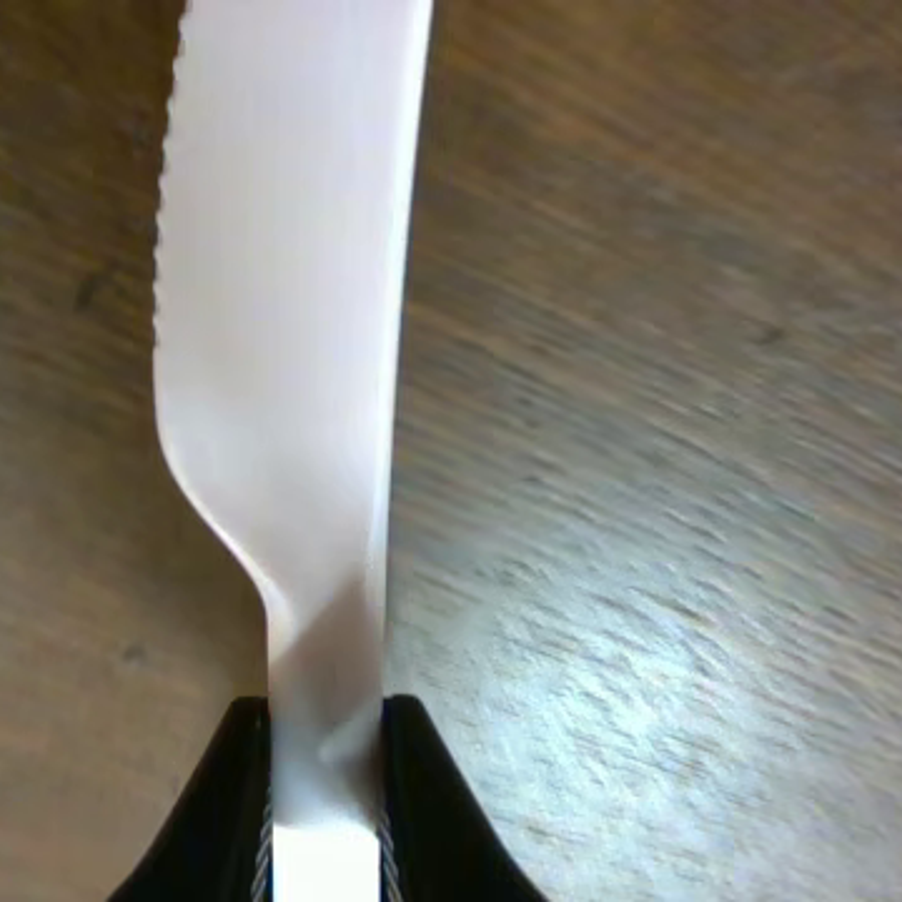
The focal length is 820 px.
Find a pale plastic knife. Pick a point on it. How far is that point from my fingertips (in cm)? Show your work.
Where the fingertips would meet: at (328, 741), depth ≈ 9.5 cm
Pale plastic knife: at (296, 91), depth ≈ 6.8 cm
Ahead = object depth − fingertip depth = 6.8 − 9.5 = -2.7 cm
Right of the fingertips ≈ -0.2 cm
Down from the fingertips ≈ -6.4 cm
Total distance = √(ahead² + right² + down²) = √((-2.7)² + (-0.2)² + (-6.4)²) = 6.9 cm
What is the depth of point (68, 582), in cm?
9.6
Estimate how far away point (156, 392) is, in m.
0.082
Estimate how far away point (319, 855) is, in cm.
9.9
